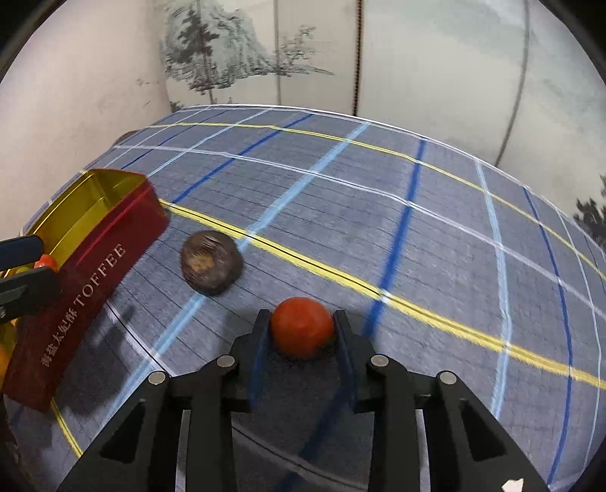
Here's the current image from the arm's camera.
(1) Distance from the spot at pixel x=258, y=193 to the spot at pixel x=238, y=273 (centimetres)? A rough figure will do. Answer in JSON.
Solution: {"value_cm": 9}
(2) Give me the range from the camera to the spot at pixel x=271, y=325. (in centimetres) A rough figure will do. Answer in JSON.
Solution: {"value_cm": 11}
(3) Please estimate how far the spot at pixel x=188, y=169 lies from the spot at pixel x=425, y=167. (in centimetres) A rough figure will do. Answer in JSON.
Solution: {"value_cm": 30}
